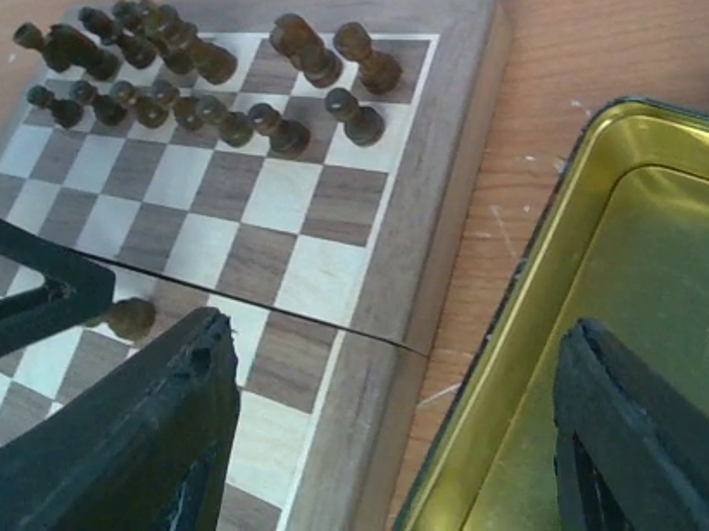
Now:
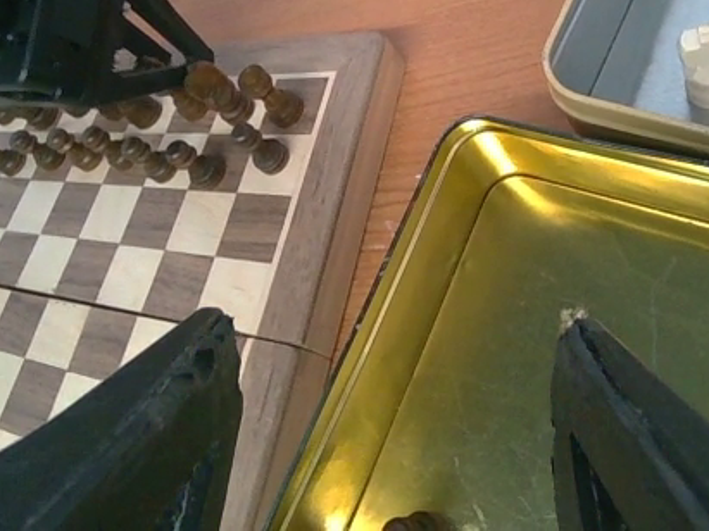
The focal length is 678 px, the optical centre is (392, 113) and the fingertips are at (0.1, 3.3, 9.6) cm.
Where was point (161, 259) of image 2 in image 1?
[236, 232]
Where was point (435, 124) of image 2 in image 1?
[549, 101]
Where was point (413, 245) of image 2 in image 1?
[547, 241]
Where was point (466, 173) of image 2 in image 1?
[603, 160]
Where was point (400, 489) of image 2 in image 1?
[514, 513]
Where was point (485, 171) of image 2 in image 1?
[621, 159]
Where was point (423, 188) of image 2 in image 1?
[566, 177]
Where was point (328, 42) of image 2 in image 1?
[429, 1]
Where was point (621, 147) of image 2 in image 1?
out of view
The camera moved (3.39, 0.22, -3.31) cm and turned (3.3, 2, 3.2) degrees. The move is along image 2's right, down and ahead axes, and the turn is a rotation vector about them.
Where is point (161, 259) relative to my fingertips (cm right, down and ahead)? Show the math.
Match in image 1: (236, 232)
Lens distortion: small
Without the rotation = (236, 232) rotated by (-3.3, -2, -3.2) degrees = (217, 283)
Disparity in x = 217 - 161 = 56 px
Pixels from centre = 217 - 392 = -175 px
Depth = (focal length × move right - pixels from centre × move ahead) / disparity = (678 × 3.39 - (-175) × (-3.31)) / 56 = (2298.42 - 579.25) / 56 = 1719.17 / 56 = 30.7 cm
Right of the camera = (x - centre x) × depth / focal length = (161 - 392) × 30.7 / 678 = -10.5 cm
Down from the camera = (y - centre y) × depth / focal length = (259 - 113) × 30.7 / 678 = 6.6 cm
Offset = (right, down, depth) - fingertips = (-10.5, 6.6, 30.7) - (0.1, 3.3, 9.6) = (-10.6, 3.3, 21.1) cm
Between the fingers? no
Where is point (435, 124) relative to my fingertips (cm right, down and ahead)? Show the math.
Match in image 1: (549, 101)
Lens distortion: small
Without the rotation = (549, 101) rotated by (-3.3, -2, -3.2) degrees = (524, 132)
Disparity in x = 524 - 435 = 89 px
Pixels from centre = 524 - 392 = 132 px
Depth = (focal length × move right - pixels from centre × move ahead) / disparity = (678 × 3.39 - 132 × (-3.31)) / 89 = (2298.42 - (-436.92)) / 89 = 2735.34 / 89 = 30.7 cm
Right of the camera = (x - centre x) × depth / focal length = (435 - 392) × 30.7 / 678 = 1.9 cm
Down from the camera = (y - centre y) × depth / focal length = (124 - 113) × 30.7 / 678 = 0.5 cm
Offset = (right, down, depth) - fingertips = (1.9, 0.5, 30.7) - (0.1, 3.3, 9.6) = (1.8, -2.8, 21.1) cm
Between the fingers? no
